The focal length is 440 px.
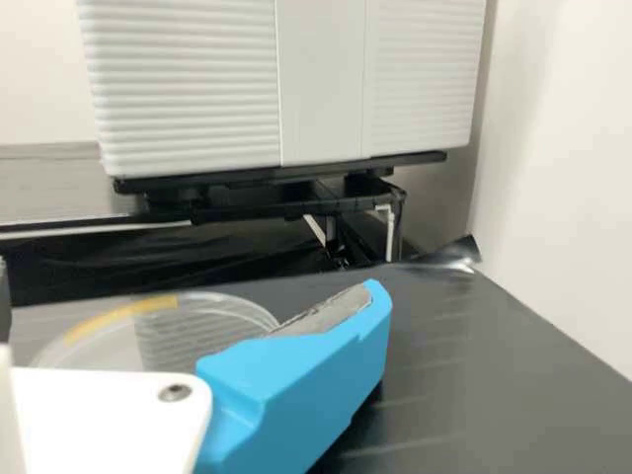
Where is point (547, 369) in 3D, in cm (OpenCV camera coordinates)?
(8.0, 4.6, 15.5)

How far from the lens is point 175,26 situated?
0.960 feet

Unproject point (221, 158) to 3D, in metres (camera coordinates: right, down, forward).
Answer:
(-0.070, -0.058, 0.332)

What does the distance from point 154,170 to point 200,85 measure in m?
0.068

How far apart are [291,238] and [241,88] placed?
491mm

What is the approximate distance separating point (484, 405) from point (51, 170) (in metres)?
0.668

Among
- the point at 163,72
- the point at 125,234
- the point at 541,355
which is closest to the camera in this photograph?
the point at 541,355

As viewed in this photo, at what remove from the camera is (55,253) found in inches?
30.52

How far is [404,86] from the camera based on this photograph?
36.4 centimetres

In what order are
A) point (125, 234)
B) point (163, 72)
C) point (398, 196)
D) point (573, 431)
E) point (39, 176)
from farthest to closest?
point (125, 234)
point (39, 176)
point (398, 196)
point (163, 72)
point (573, 431)

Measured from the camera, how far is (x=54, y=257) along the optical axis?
2.481ft

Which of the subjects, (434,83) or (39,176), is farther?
(39,176)

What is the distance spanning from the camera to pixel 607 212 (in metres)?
0.310

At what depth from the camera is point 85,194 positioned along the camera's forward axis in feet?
1.544

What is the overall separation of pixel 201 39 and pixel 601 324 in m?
0.349

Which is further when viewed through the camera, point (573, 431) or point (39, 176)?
point (39, 176)

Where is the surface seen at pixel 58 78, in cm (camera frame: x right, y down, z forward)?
(-59.5, -36.7, 103.8)

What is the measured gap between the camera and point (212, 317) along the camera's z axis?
0.648 feet

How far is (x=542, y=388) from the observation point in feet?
0.480

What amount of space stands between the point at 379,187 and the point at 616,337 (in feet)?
0.745

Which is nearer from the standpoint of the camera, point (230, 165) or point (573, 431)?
point (573, 431)

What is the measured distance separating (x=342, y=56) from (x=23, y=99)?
3.310ft

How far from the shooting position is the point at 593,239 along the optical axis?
324 mm
